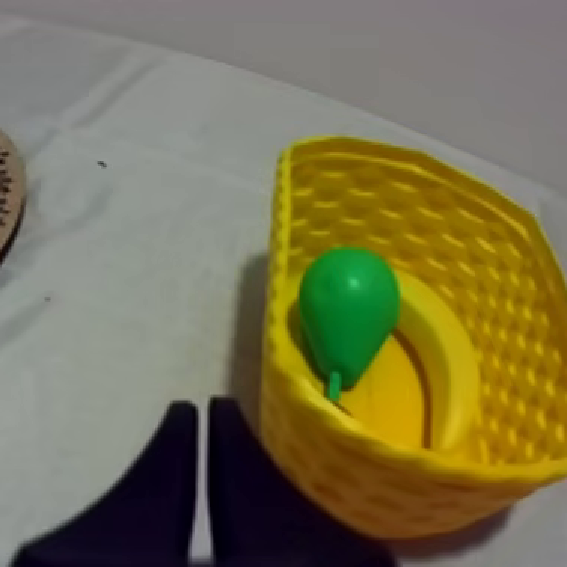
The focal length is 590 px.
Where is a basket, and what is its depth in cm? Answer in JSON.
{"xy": [519, 272], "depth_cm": 34.3}
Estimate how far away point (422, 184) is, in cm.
36.2
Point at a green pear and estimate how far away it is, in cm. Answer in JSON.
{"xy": [347, 308], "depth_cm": 31.4}
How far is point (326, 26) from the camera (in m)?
0.58
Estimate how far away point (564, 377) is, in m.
0.28
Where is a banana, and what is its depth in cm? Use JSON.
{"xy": [444, 364], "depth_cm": 34.2}
